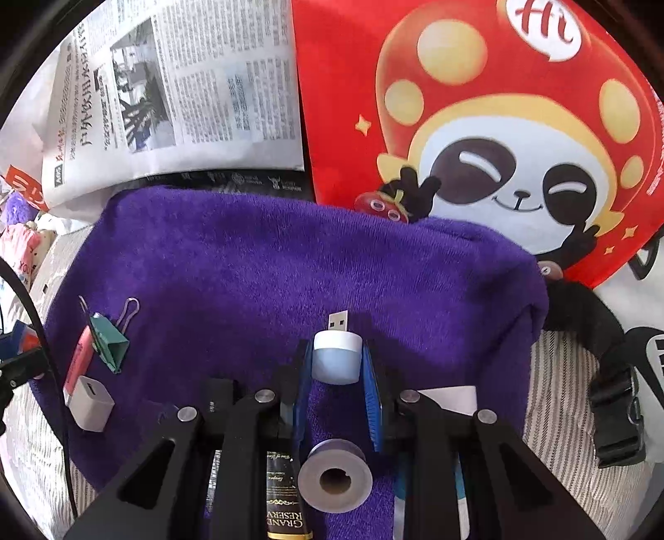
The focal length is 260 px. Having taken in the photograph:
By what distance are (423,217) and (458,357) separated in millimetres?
78

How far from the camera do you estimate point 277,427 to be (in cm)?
6.9

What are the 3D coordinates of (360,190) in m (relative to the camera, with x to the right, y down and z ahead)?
(0.013, -0.051, 0.134)

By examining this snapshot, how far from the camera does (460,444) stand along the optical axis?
0.062 meters

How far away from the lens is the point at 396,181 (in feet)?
0.392

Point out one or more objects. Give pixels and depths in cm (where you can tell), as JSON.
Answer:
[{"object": "silver connector", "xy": [338, 321], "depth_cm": 12.4}, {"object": "white ring-shaped roll", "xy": [334, 476]}, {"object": "purple fleece towel", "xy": [270, 266], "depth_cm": 15.3}, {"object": "white square charger block", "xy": [89, 401]}]

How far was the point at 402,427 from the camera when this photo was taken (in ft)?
0.224

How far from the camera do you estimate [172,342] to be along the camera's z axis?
13.2 cm

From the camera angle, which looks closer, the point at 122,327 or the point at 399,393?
the point at 399,393

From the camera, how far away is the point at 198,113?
11.3cm

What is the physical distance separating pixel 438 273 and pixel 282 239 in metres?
0.090

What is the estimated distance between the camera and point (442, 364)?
0.123 meters

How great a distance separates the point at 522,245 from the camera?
0.383ft

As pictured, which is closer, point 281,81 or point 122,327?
point 281,81

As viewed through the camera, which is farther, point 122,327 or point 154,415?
point 122,327

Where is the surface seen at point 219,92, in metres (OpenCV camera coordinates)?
(-0.065, -0.105, 0.101)

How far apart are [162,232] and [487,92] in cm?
22.2

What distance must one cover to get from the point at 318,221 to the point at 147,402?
0.153 meters
